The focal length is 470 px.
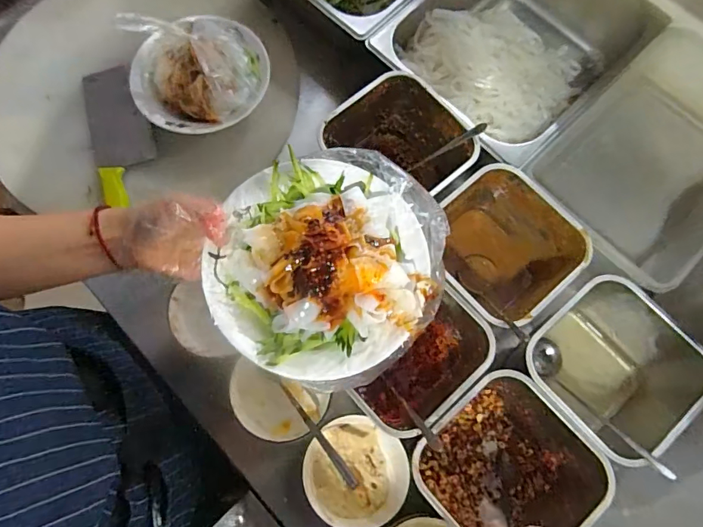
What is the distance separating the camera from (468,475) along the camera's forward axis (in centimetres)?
56.9

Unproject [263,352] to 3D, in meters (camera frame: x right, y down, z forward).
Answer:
(-0.071, 0.072, 0.378)

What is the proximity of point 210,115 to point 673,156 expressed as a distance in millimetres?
694

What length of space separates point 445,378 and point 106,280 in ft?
1.672

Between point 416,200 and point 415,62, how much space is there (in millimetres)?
342

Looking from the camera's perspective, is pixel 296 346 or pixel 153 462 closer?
pixel 296 346

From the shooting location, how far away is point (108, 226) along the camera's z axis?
393mm

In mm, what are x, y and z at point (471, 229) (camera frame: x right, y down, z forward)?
(162, -46, 655)

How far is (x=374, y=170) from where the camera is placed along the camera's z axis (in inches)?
16.90

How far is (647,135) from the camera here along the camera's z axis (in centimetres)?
77.0

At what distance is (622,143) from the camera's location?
0.789 meters

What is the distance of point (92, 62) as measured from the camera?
69.1 cm

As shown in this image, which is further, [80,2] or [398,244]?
[80,2]

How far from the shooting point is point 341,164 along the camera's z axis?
428mm

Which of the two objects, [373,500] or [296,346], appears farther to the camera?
[373,500]

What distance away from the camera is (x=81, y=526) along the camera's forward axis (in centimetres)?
28.8

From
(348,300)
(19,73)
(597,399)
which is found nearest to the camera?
(348,300)

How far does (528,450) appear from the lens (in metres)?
0.574

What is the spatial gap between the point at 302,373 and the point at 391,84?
0.405 metres

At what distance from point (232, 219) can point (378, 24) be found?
0.386 meters

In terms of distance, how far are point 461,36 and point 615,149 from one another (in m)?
0.327

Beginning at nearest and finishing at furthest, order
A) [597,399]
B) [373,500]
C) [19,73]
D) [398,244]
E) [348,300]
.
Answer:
[348,300] < [398,244] < [373,500] < [597,399] < [19,73]

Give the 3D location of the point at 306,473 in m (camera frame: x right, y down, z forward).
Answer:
(-0.051, 0.230, 0.519)
